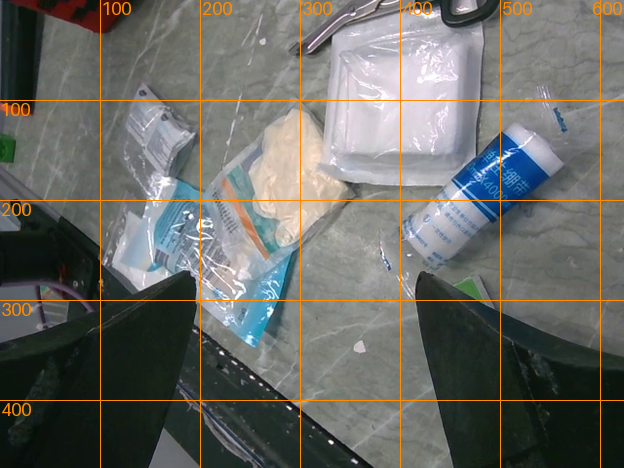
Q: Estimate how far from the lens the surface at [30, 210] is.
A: I'd say 53.2 centimetres.
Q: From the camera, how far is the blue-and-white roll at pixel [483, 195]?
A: The camera is 18.8 centimetres from the blue-and-white roll at pixel [483, 195].
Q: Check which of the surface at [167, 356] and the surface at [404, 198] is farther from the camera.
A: The surface at [404, 198] sits farther back.
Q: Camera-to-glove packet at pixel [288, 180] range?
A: 28.1 centimetres, roughly.
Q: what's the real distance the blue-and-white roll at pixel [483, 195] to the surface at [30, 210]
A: Best guess: 59.5 centimetres.
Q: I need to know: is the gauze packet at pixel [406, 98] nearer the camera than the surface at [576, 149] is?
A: nope
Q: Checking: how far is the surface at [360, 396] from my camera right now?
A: Looks like 26.4 centimetres.
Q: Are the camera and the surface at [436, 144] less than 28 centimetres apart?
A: yep
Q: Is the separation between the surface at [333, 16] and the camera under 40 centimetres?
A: yep
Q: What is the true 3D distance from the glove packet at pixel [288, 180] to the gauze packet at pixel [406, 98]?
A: I'd say 10.3 centimetres.
